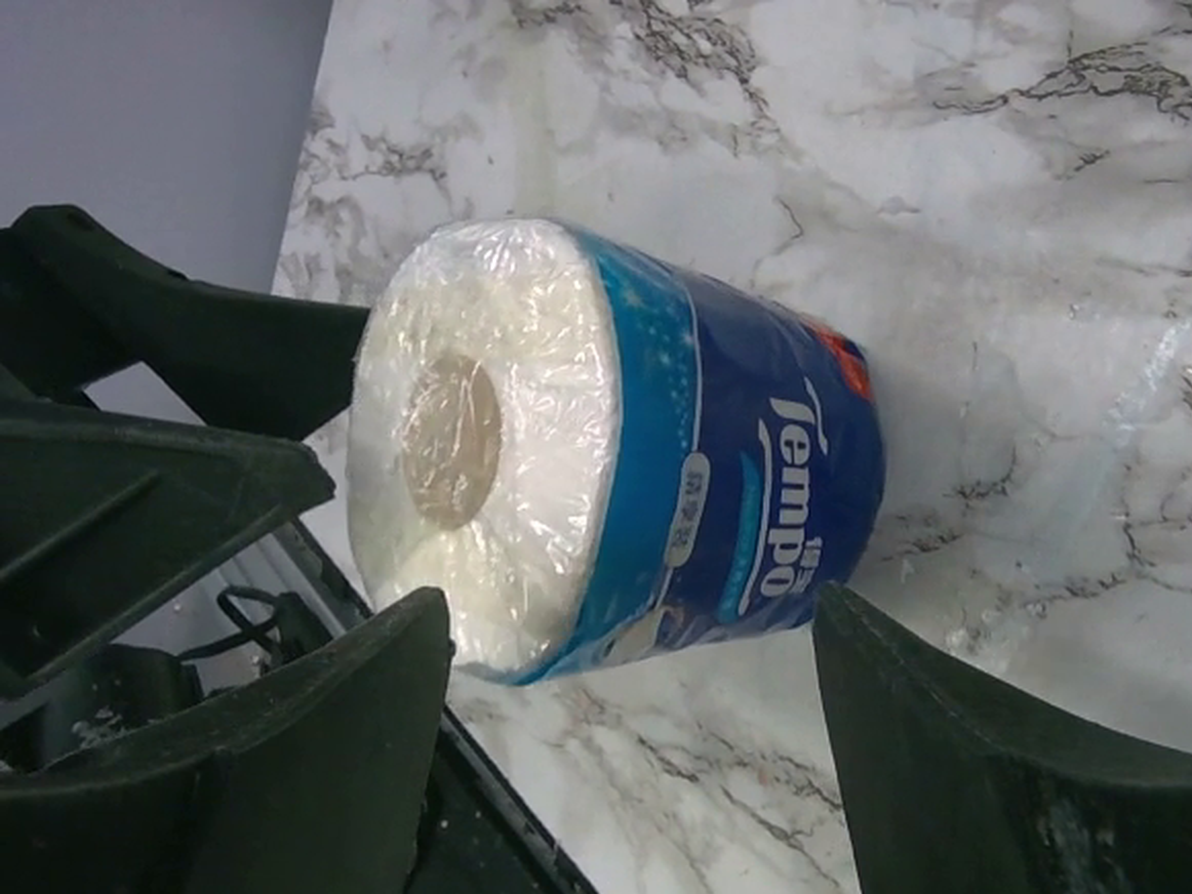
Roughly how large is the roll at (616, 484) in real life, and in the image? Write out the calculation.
Real span ≈ 14.0 cm
Endpoints: (356, 389), (853, 571)
Apparent span = √((853 - 356)² + (571 - 389)²) = 529 px
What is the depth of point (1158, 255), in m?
0.185
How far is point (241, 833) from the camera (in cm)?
7.3
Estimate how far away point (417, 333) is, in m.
0.189
